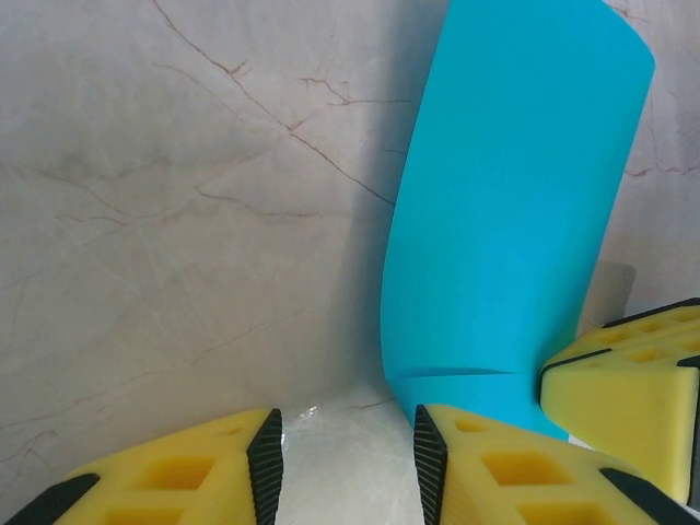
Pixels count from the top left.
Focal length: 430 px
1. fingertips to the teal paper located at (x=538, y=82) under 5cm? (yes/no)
no
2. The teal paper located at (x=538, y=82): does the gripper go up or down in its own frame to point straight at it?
up
